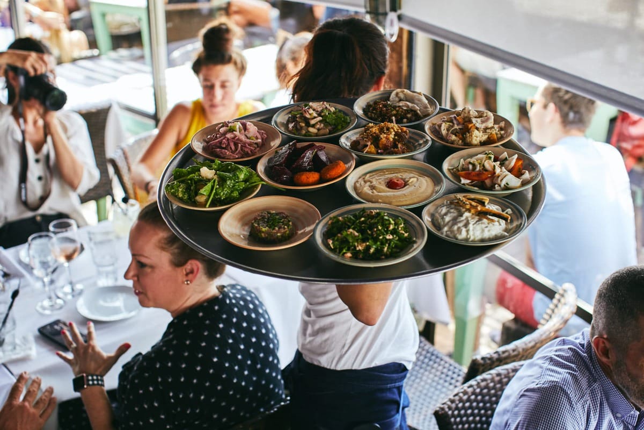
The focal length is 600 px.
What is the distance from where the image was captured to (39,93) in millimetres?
3068

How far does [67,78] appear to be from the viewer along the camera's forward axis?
5.31 metres

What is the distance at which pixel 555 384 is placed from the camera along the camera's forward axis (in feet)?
5.25

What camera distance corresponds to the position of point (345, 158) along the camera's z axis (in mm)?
1175

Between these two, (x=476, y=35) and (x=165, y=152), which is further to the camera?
(x=165, y=152)

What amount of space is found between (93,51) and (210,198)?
476 cm

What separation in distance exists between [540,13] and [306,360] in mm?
1217

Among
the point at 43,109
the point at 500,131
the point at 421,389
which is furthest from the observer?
the point at 43,109

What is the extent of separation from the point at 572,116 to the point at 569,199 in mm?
364

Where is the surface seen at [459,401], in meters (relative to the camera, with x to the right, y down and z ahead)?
(0.43, 0.58, 1.89)

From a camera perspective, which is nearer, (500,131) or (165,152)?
(500,131)

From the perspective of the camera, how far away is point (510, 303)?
301 centimetres

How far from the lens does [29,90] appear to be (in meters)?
3.07

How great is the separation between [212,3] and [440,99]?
2.38 meters

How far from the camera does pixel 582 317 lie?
2508mm

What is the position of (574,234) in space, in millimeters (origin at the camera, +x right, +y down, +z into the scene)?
(1134, 86, 2703)

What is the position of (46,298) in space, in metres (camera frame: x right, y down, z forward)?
(-1.01, 0.30, 2.20)

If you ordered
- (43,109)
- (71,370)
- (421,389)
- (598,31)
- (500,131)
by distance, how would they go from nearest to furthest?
(500,131) → (598,31) → (71,370) → (421,389) → (43,109)

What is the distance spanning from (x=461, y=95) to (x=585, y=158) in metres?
0.68

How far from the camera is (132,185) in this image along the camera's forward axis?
3.38 meters

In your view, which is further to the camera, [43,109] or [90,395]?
[43,109]

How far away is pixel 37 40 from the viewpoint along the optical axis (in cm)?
324

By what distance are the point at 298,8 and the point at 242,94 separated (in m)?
0.87
